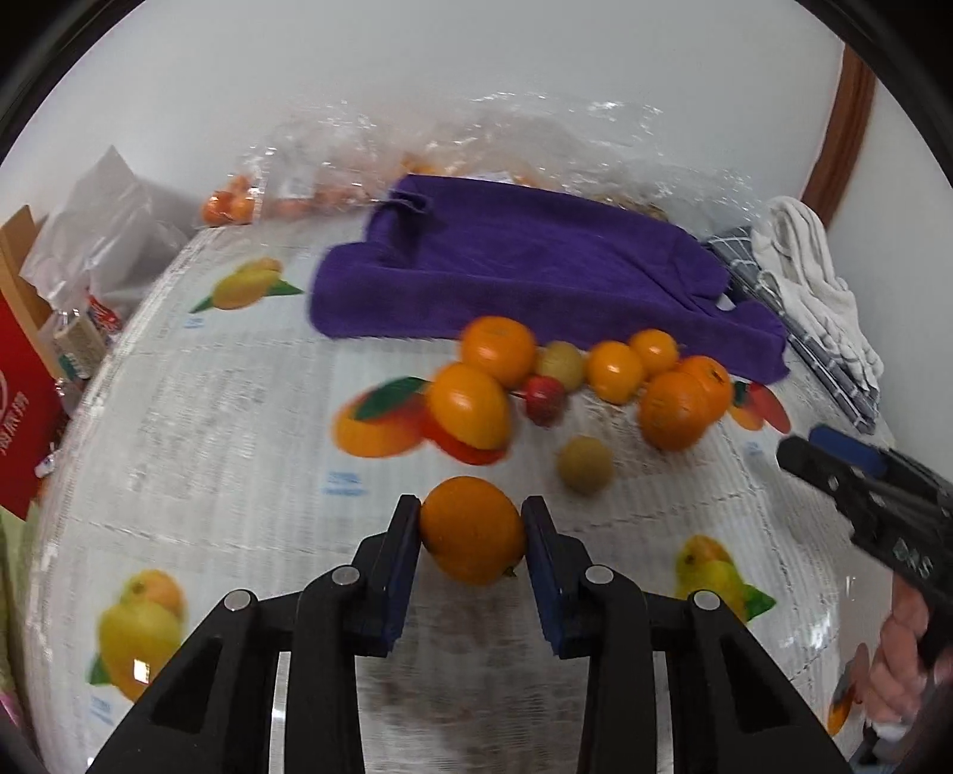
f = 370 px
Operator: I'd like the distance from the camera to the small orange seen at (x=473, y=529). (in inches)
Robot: 3.9 inches.
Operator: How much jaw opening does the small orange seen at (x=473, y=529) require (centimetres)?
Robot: 2.9 centimetres.
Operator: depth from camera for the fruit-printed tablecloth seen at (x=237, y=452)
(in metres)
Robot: 0.144 metres.
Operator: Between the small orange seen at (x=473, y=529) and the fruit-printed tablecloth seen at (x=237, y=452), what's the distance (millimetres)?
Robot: 118 millimetres.
